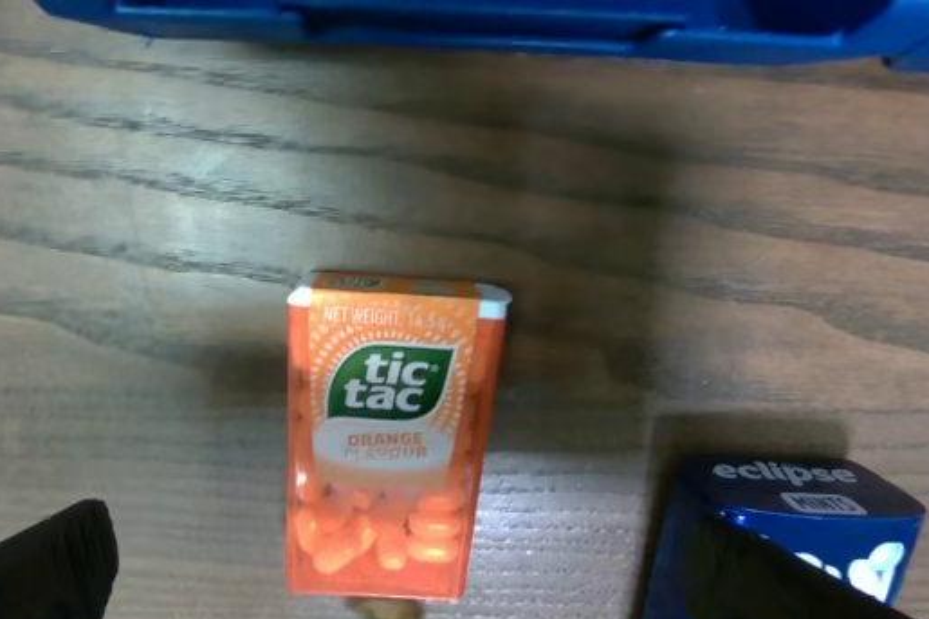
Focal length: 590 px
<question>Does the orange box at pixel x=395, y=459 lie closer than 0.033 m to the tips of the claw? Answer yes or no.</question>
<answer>yes</answer>
